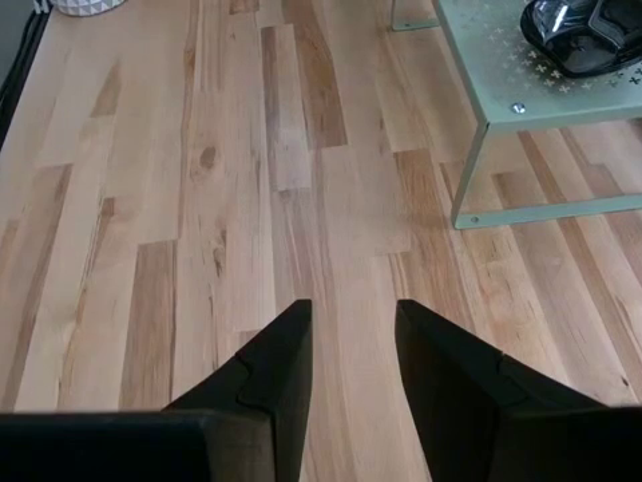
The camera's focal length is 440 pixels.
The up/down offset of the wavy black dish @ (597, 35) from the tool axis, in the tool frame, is 8.3 centimeters up.
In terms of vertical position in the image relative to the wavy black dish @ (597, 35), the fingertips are further down.
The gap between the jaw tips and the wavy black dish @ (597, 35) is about 29.5 centimeters.
